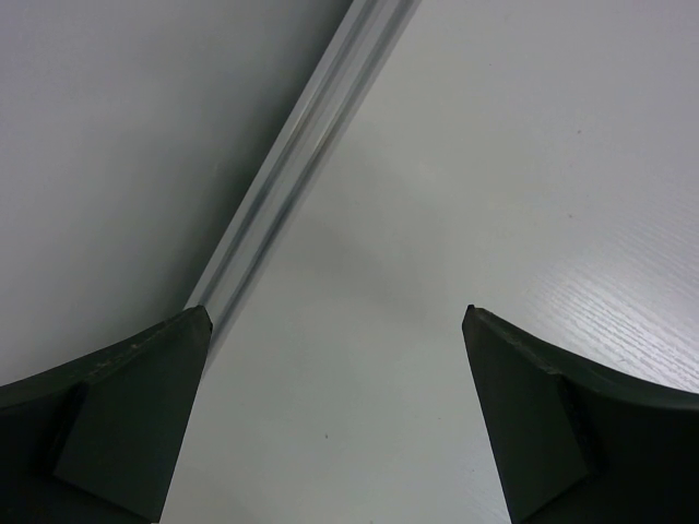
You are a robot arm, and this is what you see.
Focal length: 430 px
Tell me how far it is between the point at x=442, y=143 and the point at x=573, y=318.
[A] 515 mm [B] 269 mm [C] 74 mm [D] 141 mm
D

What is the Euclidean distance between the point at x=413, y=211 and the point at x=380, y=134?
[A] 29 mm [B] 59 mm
B

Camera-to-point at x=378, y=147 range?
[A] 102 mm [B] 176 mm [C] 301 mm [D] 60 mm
C

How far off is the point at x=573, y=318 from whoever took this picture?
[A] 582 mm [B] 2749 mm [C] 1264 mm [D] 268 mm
D

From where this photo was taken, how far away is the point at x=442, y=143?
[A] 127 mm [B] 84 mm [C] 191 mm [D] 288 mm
D

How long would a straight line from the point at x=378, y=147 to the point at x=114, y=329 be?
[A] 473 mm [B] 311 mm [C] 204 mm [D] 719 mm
B

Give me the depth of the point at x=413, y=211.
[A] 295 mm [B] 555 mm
A

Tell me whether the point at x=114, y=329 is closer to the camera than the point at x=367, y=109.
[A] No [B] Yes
A

